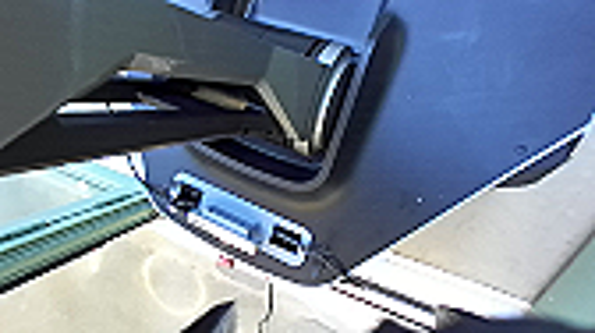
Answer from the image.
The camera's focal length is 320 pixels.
- Estimate the camera's range to the spot at pixel x=345, y=235.
- The estimated depth of the spot at pixel x=345, y=235 from the camera is 15.4 inches.
- Estimate the camera's range to the spot at pixel x=504, y=210.
- The estimated depth of the spot at pixel x=504, y=210 from the camera is 22.8 inches.
- Estimate the camera's range to the spot at pixel x=529, y=65.
- The estimated depth of the spot at pixel x=529, y=65 from the camera is 12.1 inches.
- Estimate the camera's range to the spot at pixel x=423, y=122.
- The estimated depth of the spot at pixel x=423, y=122 from the camera is 13.4 inches.
- Estimate the camera's range to the spot at pixel x=394, y=40.
- The estimated depth of the spot at pixel x=394, y=40 from the camera is 13.3 inches.
- Estimate the camera's range to the spot at pixel x=387, y=161.
- The estimated depth of the spot at pixel x=387, y=161 from the camera is 14.0 inches.
- From the camera, how far is the spot at pixel x=65, y=115?
- The z-distance from the camera to the spot at pixel x=65, y=115 is 6.0 inches.
